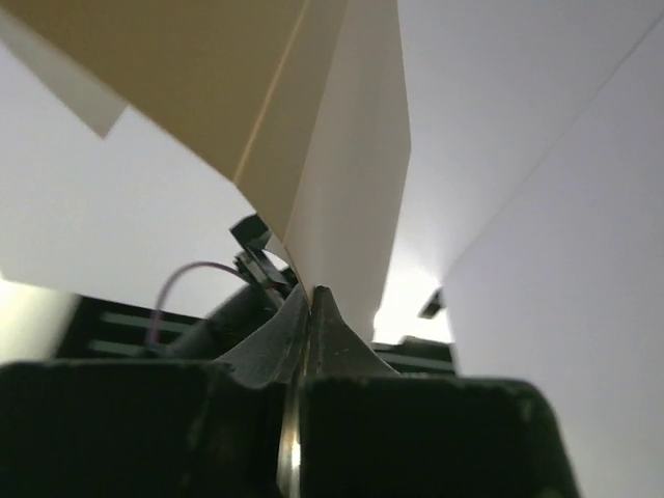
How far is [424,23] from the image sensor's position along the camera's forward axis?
0.473m

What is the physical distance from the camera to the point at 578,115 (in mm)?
539

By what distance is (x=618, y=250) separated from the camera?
1.504 ft

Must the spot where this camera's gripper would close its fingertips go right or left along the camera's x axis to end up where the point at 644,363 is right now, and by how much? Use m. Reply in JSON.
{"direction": "right", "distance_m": 0.334}

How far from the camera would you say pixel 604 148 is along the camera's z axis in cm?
49.3

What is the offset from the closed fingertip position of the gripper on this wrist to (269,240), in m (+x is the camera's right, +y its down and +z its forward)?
(-0.047, -0.028, 0.200)

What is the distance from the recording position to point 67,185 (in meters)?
0.639

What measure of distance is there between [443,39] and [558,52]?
0.145 metres

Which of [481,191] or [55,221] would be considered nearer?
[481,191]

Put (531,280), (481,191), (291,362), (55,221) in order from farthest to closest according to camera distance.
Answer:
(55,221)
(481,191)
(531,280)
(291,362)

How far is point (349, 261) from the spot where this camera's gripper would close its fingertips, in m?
0.029

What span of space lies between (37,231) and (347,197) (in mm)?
752

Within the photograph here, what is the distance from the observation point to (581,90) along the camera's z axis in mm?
523

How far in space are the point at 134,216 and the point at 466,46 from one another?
559 millimetres

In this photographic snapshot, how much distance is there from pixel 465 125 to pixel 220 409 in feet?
1.917

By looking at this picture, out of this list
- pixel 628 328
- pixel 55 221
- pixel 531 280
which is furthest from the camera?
pixel 55 221

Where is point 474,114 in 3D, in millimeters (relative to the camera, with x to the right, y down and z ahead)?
(195, -185, 546)

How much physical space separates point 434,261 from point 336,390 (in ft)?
2.327

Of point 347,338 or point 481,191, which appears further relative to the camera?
point 481,191

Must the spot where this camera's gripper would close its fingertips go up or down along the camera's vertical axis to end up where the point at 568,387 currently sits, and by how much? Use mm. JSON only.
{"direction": "down", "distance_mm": 150}

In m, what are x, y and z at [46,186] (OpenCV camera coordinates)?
(-0.454, -0.105, 0.642)

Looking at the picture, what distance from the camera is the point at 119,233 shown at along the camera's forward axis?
700mm

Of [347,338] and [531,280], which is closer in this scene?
[347,338]

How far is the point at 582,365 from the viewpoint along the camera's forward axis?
0.484 meters

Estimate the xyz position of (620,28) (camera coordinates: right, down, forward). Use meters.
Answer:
(0.344, -0.264, 0.476)

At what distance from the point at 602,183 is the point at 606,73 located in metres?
0.147

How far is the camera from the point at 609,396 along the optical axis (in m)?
0.449
